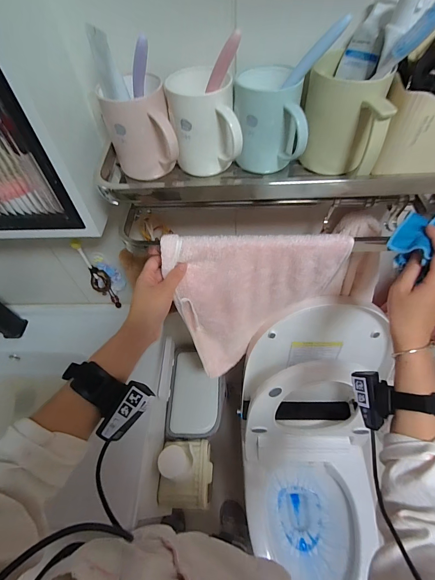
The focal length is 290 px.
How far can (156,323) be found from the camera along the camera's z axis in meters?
0.39

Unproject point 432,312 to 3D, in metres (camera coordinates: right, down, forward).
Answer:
(0.266, 0.028, 0.361)

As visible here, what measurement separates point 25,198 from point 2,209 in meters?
0.05

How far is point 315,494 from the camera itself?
101.8cm

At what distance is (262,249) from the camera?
405mm

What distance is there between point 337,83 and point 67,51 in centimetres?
32.1

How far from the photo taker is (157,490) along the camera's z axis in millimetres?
744

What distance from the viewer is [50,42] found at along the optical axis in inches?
13.06

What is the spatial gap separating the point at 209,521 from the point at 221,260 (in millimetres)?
1182

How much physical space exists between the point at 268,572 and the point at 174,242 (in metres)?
0.39

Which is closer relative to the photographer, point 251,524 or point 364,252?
point 364,252

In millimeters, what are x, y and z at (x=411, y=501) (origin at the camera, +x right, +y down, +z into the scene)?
(210, 229, 316)

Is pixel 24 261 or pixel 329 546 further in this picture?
pixel 329 546

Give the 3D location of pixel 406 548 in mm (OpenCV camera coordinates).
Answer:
(188, 256, 290)

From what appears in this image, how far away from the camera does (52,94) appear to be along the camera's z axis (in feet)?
1.12

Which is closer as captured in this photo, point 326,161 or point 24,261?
point 326,161

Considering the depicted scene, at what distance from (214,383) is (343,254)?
621 mm

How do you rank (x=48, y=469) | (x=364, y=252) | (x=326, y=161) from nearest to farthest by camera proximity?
(x=48, y=469) → (x=326, y=161) → (x=364, y=252)

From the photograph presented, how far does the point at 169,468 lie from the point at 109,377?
0.46 meters

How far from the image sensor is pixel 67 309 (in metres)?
0.81

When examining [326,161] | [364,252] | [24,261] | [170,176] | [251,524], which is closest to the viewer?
[326,161]

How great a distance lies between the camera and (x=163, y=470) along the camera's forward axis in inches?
26.96

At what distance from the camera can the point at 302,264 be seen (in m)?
0.43
